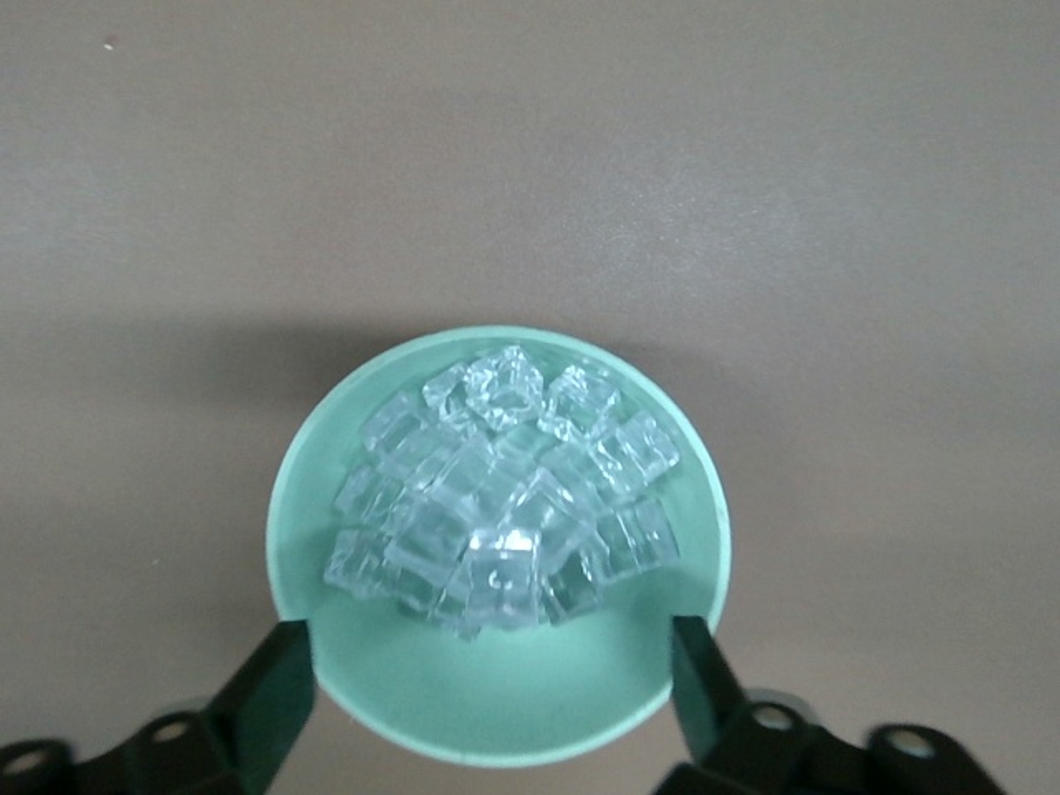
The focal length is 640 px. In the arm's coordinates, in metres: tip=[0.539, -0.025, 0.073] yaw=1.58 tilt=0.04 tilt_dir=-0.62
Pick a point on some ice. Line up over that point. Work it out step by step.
Ice: at (499, 505)
Spot straight below the gripper: (503, 555)
Offset right in the picture: about -0.001 m
Offset up in the picture: about 0.017 m
Picture right, in the arm's axes = (cos(yaw), sin(yaw)) = (cos(1.58), sin(1.58)) = (-0.009, 1.000)
Picture up, in the arm's axes = (-sin(yaw), cos(yaw)) = (-1.000, -0.009)
Move = offset right * picture right + offset up * picture up = -0.001 * (-0.009, 1.000) + 0.017 * (-1.000, -0.009) = (-0.017, -0.001) m
Target = tip + move = (0.539, -0.025) + (-0.017, -0.001) = (0.522, -0.026) m
Distance to move = sqrt((-0.017)^2 + (-0.001)^2) = 0.017 m
Already lined up (within 0.02 m)? 0.017 < 0.02, so yes
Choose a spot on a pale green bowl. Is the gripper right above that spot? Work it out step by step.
Pale green bowl: at (499, 694)
Spot straight below the gripper: (503, 555)
Offset right in the picture: about -0.001 m
Offset up in the picture: about -0.044 m
Picture right, in the arm's axes = (cos(yaw), sin(yaw)) = (cos(1.58), sin(1.58)) = (-0.009, 1.000)
Picture up, in the arm's axes = (-sin(yaw), cos(yaw)) = (-1.000, -0.009)
Move = offset right * picture right + offset up * picture up = -0.001 * (-0.009, 1.000) + (-0.044) * (-1.000, -0.009) = (0.044, -0.001) m
Target = tip + move = (0.539, -0.025) + (0.044, -0.001) = (0.583, -0.026) m
Distance to move = sqrt(0.044^2 + (-0.001)^2) = 0.044 m
Lined up (within 0.02 m)? 0.044 >= 0.02, so no
